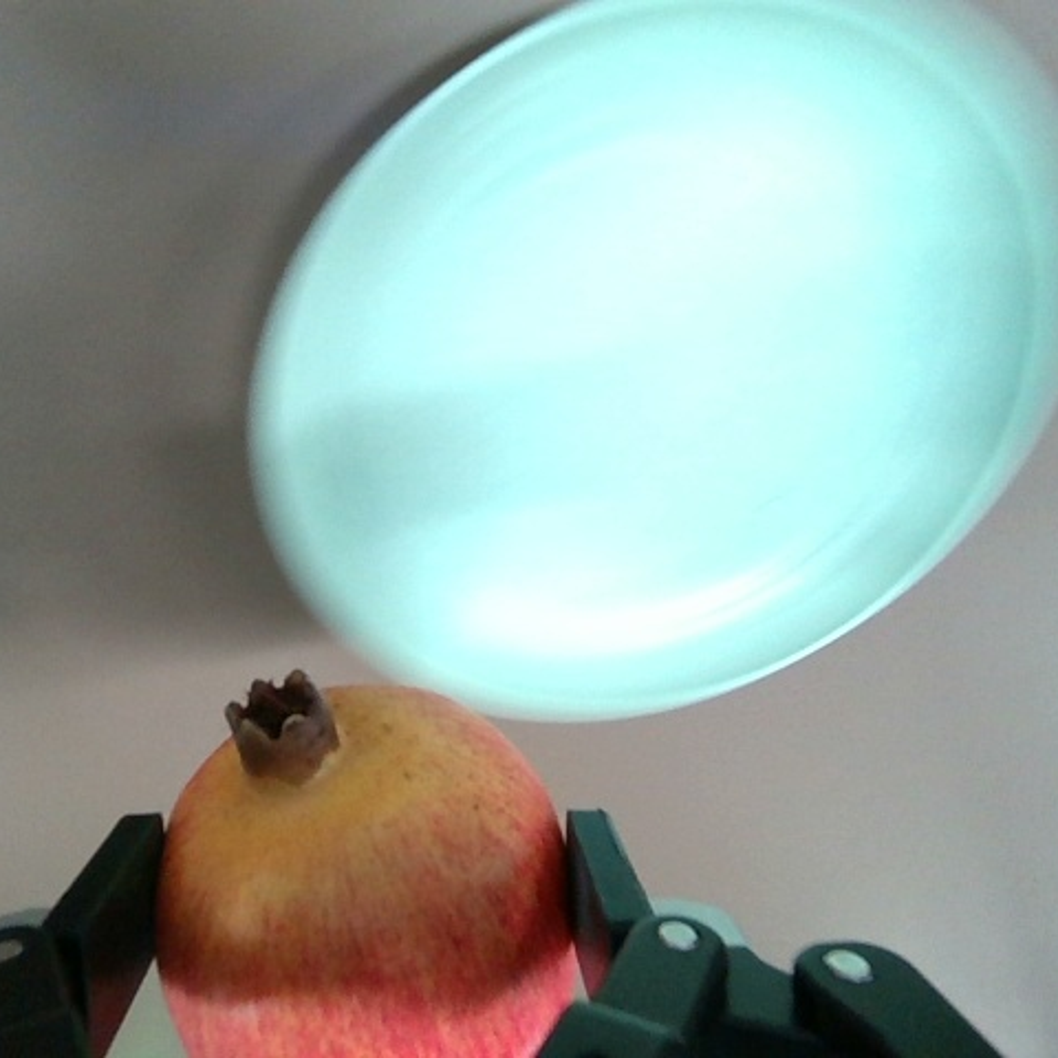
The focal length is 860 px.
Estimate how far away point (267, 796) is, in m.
0.14
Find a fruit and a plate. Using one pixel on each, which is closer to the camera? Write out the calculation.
Fruit: at (360, 887), depth: about 12.2 cm
Plate: at (673, 336), depth: about 24.3 cm
Compare the depths: 12.2 < 24.3
Closer: fruit
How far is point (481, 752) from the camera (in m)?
0.14
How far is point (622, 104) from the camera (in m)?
0.20
